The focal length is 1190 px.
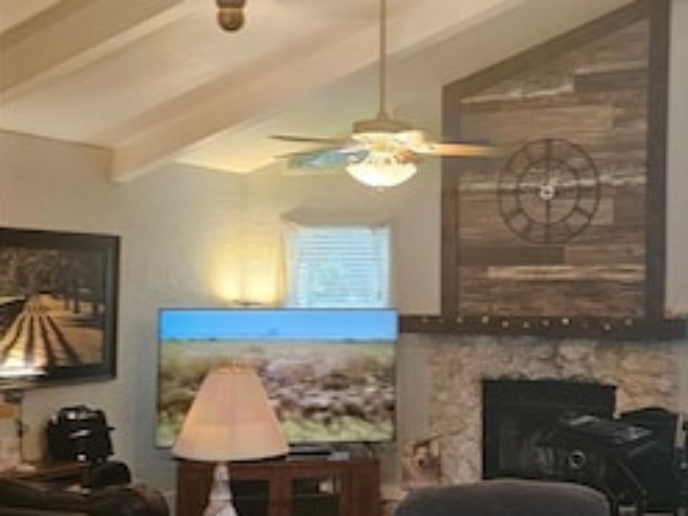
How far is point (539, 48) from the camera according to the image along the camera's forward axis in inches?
299

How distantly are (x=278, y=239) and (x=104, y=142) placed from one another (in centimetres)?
176

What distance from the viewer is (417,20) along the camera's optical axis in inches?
250

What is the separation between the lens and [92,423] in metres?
6.82

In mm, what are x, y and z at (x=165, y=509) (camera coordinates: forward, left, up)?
(4176, 616, -868)

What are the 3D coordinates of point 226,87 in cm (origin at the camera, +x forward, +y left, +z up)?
(693, 68, 99)

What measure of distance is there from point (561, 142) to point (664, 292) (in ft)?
3.77

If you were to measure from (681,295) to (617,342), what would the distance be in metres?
0.48

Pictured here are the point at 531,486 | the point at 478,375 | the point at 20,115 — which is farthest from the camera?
the point at 478,375

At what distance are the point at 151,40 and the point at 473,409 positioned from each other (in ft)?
10.4

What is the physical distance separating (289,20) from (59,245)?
194 centimetres

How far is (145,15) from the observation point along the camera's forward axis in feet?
17.1

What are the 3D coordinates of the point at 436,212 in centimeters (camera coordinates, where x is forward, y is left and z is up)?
(797, -63, 31)

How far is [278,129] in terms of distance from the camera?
7.73 metres

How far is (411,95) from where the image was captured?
26.0ft

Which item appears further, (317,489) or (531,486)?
(317,489)

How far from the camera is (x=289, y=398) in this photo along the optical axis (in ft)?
24.8

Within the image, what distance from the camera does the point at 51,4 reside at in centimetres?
507

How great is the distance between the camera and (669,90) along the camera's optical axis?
7182 mm

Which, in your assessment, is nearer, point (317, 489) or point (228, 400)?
point (228, 400)

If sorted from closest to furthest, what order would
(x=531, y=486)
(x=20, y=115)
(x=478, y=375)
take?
(x=531, y=486)
(x=20, y=115)
(x=478, y=375)

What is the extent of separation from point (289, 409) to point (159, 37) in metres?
2.62
